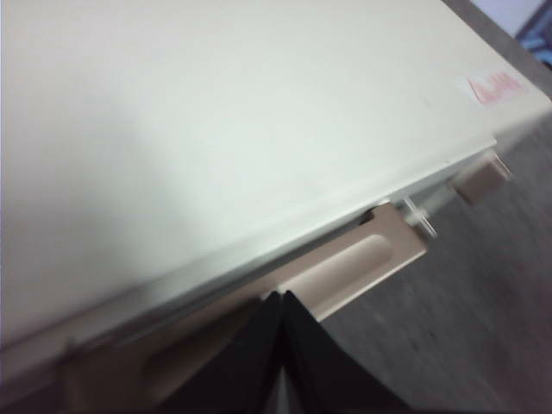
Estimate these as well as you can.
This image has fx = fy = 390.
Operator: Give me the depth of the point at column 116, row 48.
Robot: around 0.155 metres
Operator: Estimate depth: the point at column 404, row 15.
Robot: around 0.225 metres
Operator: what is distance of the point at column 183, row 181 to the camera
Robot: around 0.131 metres
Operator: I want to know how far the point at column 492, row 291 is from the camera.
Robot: around 0.410 metres
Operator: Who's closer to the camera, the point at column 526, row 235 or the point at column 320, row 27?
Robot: the point at column 320, row 27
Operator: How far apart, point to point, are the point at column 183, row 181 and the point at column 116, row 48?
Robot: around 0.067 metres
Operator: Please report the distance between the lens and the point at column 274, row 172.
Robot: around 0.143 metres
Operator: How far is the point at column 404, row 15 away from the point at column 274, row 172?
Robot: around 0.147 metres
